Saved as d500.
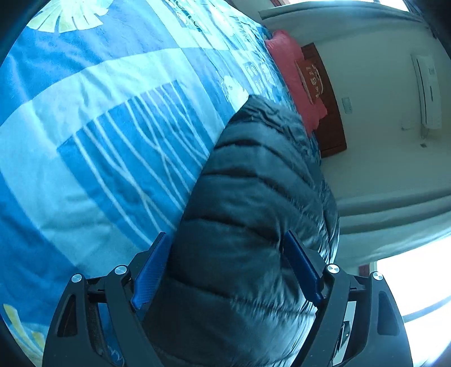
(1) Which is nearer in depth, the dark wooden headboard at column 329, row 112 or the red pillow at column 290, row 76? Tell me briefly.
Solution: It's the red pillow.
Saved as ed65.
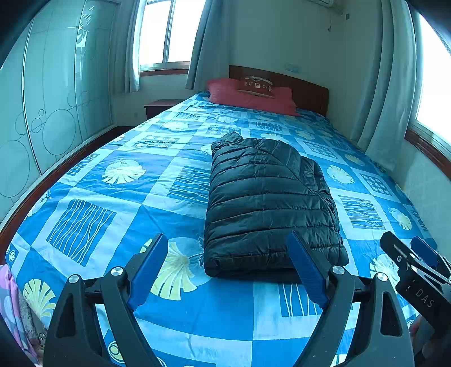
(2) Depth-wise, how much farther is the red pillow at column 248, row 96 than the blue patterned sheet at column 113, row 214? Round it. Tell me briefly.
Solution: That's about 101 cm.
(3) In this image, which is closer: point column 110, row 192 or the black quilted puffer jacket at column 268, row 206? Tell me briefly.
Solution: The black quilted puffer jacket at column 268, row 206, I think.
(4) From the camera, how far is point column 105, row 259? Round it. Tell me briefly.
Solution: I'd estimate 22 cm.
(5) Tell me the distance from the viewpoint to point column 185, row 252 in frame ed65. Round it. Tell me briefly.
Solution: Depth: 27 cm.
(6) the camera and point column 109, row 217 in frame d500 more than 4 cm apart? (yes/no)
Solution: Yes
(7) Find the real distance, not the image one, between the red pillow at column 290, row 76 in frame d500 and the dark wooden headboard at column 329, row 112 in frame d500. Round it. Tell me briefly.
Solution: I'd say 66 cm.
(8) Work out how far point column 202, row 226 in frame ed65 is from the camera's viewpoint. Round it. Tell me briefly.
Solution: 32 cm, roughly.
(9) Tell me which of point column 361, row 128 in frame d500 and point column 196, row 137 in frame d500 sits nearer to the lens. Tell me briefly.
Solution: Point column 196, row 137 in frame d500 sits closer.
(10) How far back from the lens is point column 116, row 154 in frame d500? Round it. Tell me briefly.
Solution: It's roughly 11 cm from the lens.
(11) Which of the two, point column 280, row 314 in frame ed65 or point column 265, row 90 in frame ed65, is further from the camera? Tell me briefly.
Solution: Point column 265, row 90 in frame ed65 is more distant.
